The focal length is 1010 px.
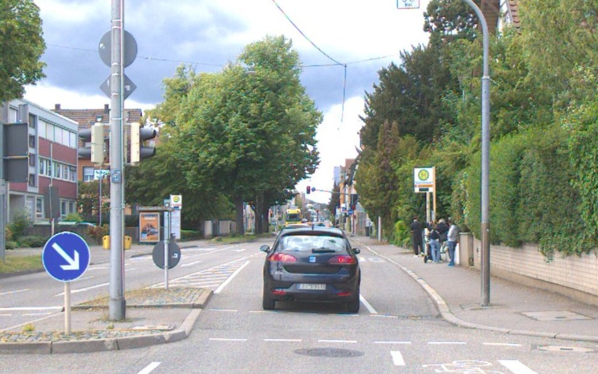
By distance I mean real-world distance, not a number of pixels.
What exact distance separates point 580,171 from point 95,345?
886 cm

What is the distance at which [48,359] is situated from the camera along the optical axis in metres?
12.1

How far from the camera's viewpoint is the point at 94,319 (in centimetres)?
1579

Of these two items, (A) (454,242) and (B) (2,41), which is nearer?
(B) (2,41)

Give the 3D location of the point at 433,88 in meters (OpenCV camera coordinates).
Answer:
(10.18, -7.08, 76.79)

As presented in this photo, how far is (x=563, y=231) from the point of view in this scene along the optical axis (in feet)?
63.0

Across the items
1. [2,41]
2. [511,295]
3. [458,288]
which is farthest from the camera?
[2,41]

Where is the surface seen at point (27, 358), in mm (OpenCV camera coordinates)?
(-3137, 1891, 11666)

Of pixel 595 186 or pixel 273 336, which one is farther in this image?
pixel 595 186

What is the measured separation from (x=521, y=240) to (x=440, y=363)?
1266 centimetres

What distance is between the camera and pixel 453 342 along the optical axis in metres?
13.2

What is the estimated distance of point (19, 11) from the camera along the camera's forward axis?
2803cm

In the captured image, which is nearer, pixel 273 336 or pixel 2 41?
pixel 273 336

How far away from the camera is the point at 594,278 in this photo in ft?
56.9

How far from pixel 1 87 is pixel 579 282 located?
21.0 m

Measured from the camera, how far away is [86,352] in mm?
12002

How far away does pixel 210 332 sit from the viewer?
14144 mm

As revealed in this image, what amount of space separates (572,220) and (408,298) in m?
4.42

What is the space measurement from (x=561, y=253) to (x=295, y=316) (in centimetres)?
611

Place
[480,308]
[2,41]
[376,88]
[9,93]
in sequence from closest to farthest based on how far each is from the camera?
1. [480,308]
2. [2,41]
3. [9,93]
4. [376,88]

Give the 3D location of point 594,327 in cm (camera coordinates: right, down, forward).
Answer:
(423, 192, 1450)

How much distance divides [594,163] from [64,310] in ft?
31.4

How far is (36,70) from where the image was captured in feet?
106
